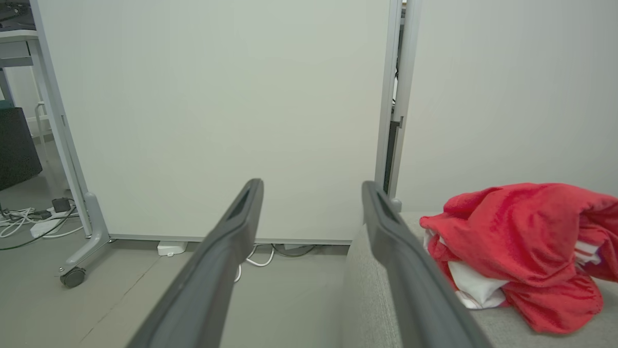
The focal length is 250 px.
Find the distance between point (162, 34) and the camera. In inches, please. Round it. Number only. 26
Tell me how far into the scene point (332, 325) sits, measured from the camera. In inches, please. Round it. Number only. 26
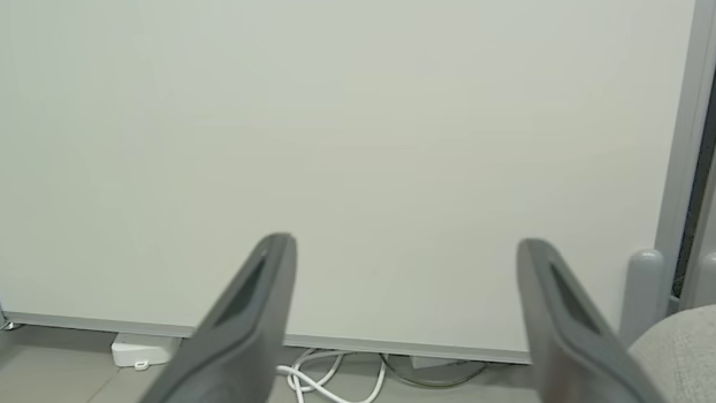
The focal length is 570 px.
Find the distance between point (571, 118) and the camera. In inches, please. Round it. Number only. 23
Tell me how far into the scene point (363, 252) sits, measured from the camera. In inches, please. Round it. Number only. 29
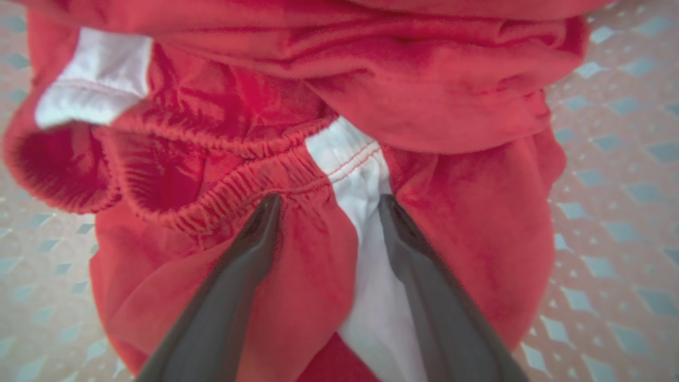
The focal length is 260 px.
Find the distance between point (67, 241) and the camera. In inches, please. Round it. Number only. 4
Tell me how far into the scene point (93, 354) sits, measured from the camera. In inches, please. Round it. Number only. 4
